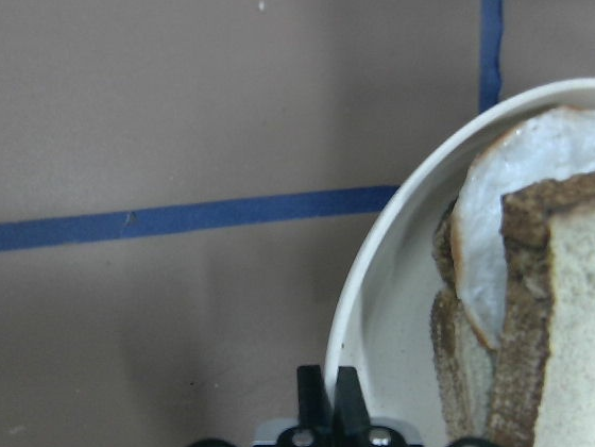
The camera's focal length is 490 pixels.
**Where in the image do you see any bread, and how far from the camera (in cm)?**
<581, 316>, 16.0 cm

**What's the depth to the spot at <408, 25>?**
19.4 cm

